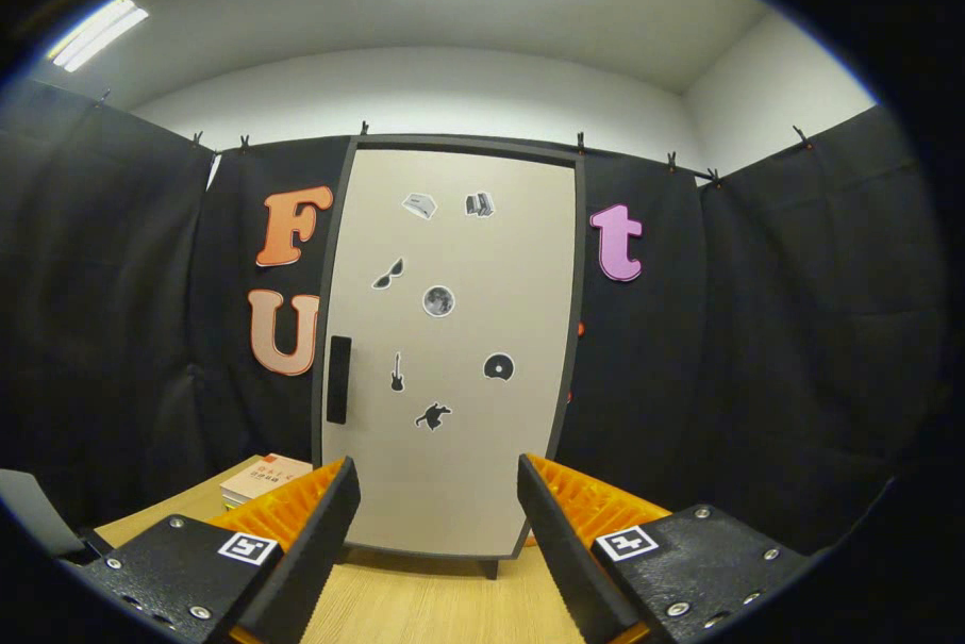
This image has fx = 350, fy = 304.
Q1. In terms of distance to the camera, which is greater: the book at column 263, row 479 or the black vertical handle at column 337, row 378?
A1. The book.

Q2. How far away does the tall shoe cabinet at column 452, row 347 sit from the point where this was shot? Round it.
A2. Its depth is about 39 centimetres.

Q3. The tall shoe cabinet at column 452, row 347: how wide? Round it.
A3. It's about 31 centimetres across.

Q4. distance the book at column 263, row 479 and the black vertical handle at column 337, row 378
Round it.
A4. They're about 53 centimetres apart.

